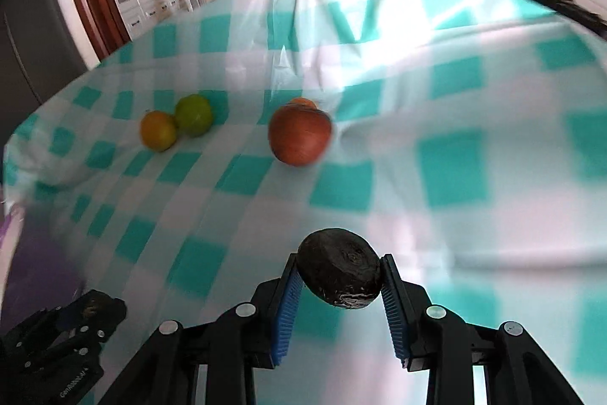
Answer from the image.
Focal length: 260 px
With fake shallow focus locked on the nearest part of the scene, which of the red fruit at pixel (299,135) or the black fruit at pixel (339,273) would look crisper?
the black fruit
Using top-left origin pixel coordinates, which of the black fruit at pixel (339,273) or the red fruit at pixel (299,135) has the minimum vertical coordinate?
the red fruit
